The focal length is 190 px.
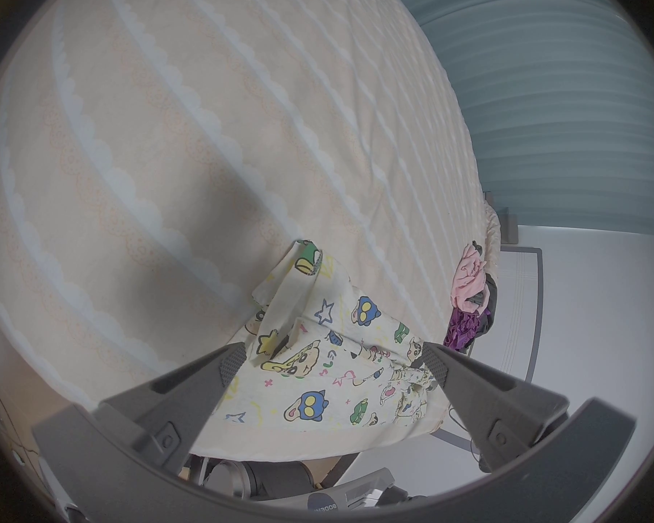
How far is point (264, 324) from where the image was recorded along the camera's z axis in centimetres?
13.6

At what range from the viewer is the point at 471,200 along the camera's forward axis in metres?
0.668

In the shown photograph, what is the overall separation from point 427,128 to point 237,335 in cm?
53.3

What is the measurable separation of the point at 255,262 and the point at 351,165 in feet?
0.505

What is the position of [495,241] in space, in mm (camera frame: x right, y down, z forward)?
(1084, -124, 938)

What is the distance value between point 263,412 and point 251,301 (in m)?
0.105

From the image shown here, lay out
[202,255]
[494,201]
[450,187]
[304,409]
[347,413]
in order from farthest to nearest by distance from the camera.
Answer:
[494,201] → [450,187] → [347,413] → [304,409] → [202,255]

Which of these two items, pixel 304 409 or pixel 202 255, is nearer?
pixel 202 255

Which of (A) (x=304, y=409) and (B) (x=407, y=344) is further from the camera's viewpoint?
(B) (x=407, y=344)

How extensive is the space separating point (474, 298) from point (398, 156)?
0.574m

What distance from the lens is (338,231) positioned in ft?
0.659

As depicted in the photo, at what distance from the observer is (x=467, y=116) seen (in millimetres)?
840

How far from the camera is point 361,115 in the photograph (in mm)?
210

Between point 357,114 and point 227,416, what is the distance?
1.169ft

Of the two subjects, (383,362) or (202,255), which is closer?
(202,255)

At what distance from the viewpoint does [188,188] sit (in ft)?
0.361

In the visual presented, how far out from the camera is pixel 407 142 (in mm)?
290

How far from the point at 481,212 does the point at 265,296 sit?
120.3 cm

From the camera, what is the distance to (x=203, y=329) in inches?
4.85

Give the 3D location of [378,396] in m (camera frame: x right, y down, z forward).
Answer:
(0.086, 0.229, 0.271)

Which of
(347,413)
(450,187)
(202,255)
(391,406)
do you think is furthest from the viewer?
(450,187)

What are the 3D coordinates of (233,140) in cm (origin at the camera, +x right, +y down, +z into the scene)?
(-7.5, -9.5, 12.4)

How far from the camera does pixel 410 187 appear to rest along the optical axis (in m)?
0.300
